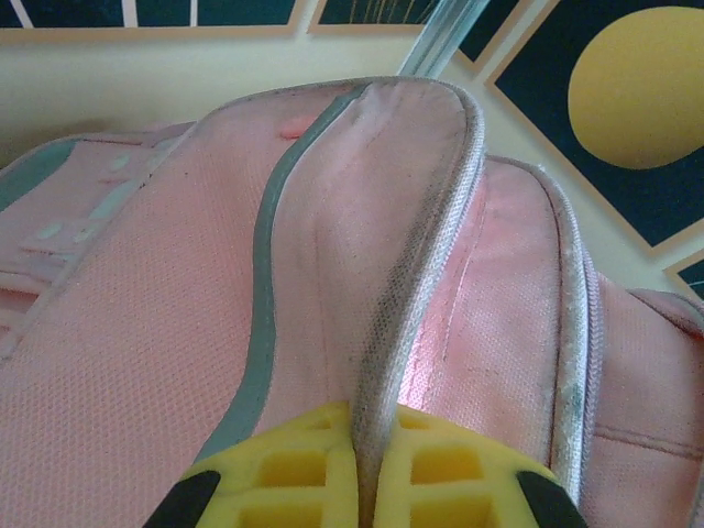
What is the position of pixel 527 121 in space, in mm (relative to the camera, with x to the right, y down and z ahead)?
(249, -203, 607)

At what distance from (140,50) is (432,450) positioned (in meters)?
0.41

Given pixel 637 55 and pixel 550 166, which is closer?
pixel 637 55

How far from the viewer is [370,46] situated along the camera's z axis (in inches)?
22.44

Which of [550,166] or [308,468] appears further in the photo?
[550,166]

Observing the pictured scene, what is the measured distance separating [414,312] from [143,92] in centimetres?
40.8

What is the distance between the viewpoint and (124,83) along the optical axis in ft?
1.25

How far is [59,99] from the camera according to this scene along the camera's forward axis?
0.35 metres

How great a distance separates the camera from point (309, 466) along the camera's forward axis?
7.2 centimetres

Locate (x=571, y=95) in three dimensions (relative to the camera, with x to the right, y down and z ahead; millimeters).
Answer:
(287, -222, 559)

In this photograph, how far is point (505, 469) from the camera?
0.213 feet

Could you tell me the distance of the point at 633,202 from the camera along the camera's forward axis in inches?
21.82

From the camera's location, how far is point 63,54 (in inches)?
12.94

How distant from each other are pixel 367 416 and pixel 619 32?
606 mm

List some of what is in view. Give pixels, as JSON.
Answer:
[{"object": "backpack", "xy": [165, 330]}]

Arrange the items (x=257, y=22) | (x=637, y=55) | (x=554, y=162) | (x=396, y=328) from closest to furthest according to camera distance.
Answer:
(x=396, y=328) → (x=257, y=22) → (x=637, y=55) → (x=554, y=162)

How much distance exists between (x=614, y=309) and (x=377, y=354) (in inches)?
5.44

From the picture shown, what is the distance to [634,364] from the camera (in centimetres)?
16.7
